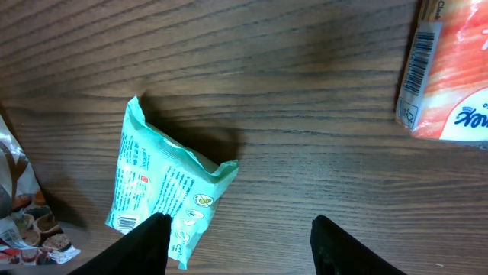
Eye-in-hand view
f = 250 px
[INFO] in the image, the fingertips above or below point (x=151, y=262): above
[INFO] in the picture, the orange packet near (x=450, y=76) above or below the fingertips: above
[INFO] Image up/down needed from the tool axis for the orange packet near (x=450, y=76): up
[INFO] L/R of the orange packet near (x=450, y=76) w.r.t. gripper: right
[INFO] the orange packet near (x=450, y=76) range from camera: 10 cm
